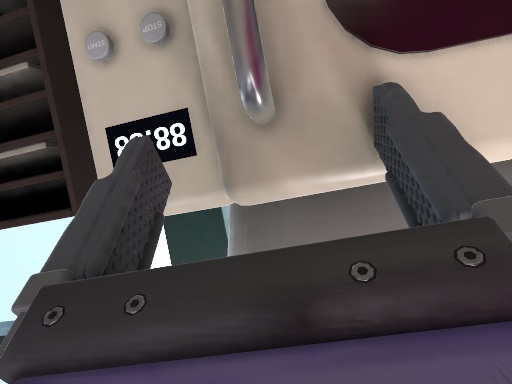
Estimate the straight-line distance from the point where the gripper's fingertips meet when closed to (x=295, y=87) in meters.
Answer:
0.029

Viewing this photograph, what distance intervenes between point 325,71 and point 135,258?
0.365ft

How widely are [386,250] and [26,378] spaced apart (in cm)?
6.9

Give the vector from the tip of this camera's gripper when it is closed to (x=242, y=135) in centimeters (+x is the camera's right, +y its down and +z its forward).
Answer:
(-0.9, -0.3, 0.8)

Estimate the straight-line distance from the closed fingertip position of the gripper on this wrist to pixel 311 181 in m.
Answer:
0.030

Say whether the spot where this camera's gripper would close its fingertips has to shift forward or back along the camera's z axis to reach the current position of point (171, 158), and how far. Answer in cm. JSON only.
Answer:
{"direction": "forward", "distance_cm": 6.6}

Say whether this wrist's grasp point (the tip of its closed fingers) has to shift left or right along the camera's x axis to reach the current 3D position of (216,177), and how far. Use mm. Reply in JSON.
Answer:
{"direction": "left", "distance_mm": 27}

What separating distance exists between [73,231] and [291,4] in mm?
129

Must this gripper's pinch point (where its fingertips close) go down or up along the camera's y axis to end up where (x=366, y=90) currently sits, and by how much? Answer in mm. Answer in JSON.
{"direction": "up", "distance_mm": 22}

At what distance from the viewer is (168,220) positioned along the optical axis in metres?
0.584

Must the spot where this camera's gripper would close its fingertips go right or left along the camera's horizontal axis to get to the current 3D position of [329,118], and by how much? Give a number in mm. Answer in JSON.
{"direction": "right", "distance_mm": 30}

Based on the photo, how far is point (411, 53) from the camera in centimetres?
14.9

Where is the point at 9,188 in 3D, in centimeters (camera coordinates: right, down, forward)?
(-21.6, -0.3, 30.1)

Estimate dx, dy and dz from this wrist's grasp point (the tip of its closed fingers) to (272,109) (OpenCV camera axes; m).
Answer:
(0.004, -0.011, -0.010)

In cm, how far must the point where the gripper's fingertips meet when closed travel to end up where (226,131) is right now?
1.9

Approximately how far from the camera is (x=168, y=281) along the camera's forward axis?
0.069 m

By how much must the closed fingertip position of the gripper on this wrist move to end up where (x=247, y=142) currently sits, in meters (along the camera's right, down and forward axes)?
(-0.007, 0.000, 0.008)

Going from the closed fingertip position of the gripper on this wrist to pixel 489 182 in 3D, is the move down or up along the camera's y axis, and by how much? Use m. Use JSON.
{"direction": "down", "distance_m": 0.021}

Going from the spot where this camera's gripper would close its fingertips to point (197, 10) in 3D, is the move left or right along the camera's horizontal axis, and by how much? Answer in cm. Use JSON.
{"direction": "left", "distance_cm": 3.0}

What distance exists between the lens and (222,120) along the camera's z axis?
0.160 m
